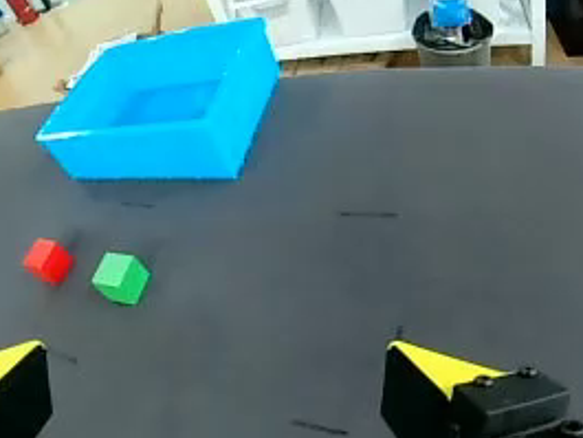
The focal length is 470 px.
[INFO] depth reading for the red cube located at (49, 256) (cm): 38.5
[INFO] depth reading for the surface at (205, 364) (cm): 30.6
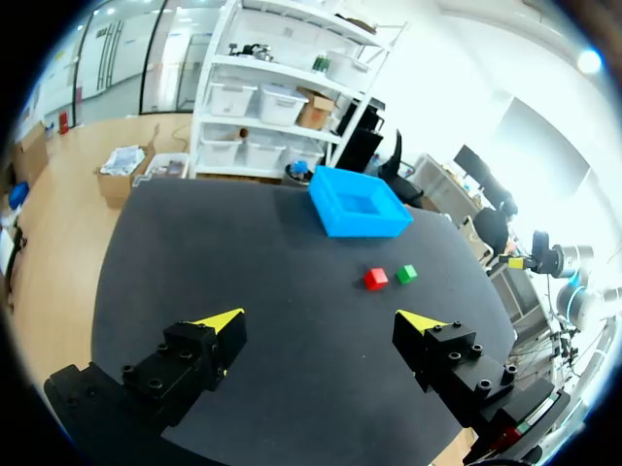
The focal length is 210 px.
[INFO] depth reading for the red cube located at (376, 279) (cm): 35.9
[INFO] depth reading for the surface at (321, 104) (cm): 119.4
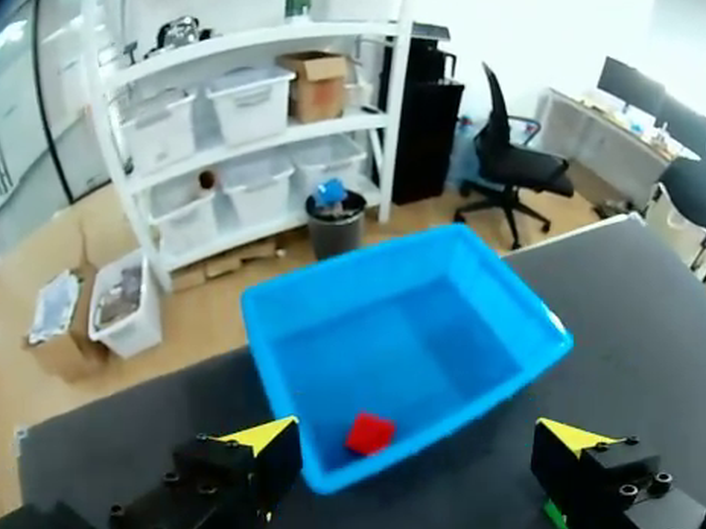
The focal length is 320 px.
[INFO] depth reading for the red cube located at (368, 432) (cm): 21.4
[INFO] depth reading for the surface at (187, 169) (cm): 102.4
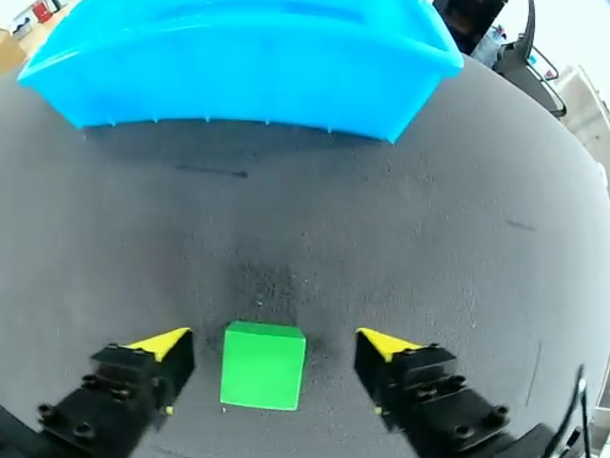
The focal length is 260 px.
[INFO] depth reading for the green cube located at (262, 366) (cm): 7.8
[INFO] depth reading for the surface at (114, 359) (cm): 5.8
